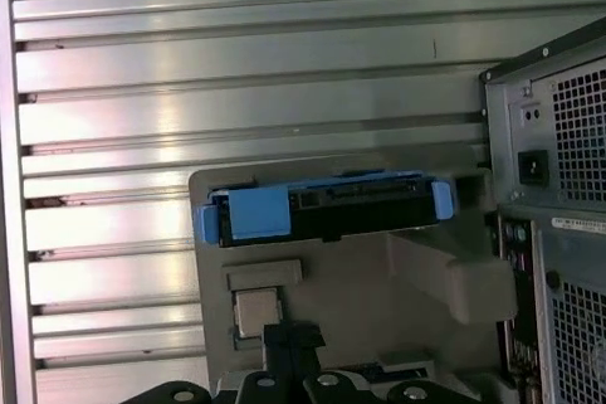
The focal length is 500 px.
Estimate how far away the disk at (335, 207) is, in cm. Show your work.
Actual size ≈ 11.2 cm
Edges: (198, 222), (454, 195)
Apparent size = sqrt((454 - 198)^2 + (222 - 195)^2) = 257 px
Distance from the camera = focal length * actual size / apparent size = 500 * 11.2 / 257 = 21.8 cm
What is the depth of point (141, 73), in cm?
38.2
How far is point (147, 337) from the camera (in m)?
0.373
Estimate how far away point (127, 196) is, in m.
0.378
